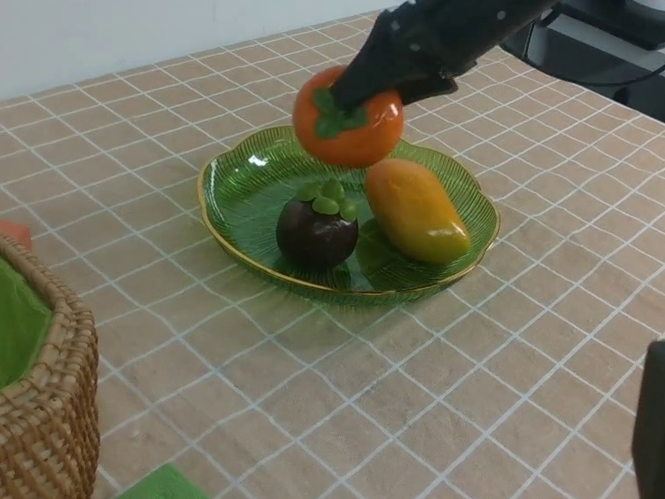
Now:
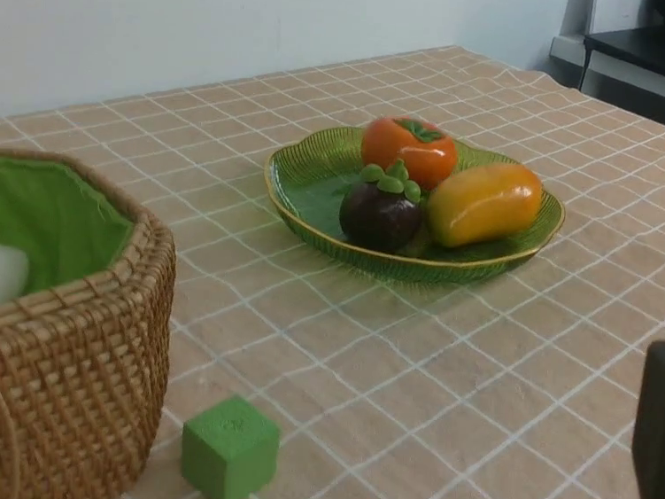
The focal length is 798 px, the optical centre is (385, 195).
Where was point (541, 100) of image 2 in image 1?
[485, 72]
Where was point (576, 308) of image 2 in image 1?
[508, 324]
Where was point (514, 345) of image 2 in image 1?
[446, 370]
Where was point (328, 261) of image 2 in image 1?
[264, 283]
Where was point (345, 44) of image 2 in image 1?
[286, 14]
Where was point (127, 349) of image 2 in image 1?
[51, 452]
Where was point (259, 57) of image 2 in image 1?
[195, 34]
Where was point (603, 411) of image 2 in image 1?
[528, 441]
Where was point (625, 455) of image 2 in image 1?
[547, 488]
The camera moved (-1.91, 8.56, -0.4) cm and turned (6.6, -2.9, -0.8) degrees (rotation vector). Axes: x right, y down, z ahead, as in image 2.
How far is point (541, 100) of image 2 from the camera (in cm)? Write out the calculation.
Same point in image 1: (485, 72)
Lens distortion: small
Without the rotation = (485, 72) rotated by (-6.6, 2.9, 0.8) degrees = (526, 166)
Shift in y = 166 - 100 = 66 px
Pixels from centre = 166 - 195 = -29 px
Depth = (focal length * move down - pixels from centre * move ahead) / shift = (798 * 8.56 - (-29) * (-0.4)) / 66 = (6830.88 - 11.6) / 66 = 6819.28 / 66 = 103.3 cm
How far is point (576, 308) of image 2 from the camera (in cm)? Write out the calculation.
Same point in image 1: (508, 324)
Lens distortion: small
Without the rotation = (508, 324) rotated by (-6.6, 2.9, 0.8) degrees = (551, 424)
Shift in y = 424 - 308 = 116 px
Pixels from centre = 424 - 195 = 229 px
Depth = (focal length * move down - pixels from centre * move ahead) / shift = (798 * 8.56 - 229 * (-0.4)) / 116 = (6830.88 - (-91.6)) / 116 = 6922.48 / 116 = 59.7 cm
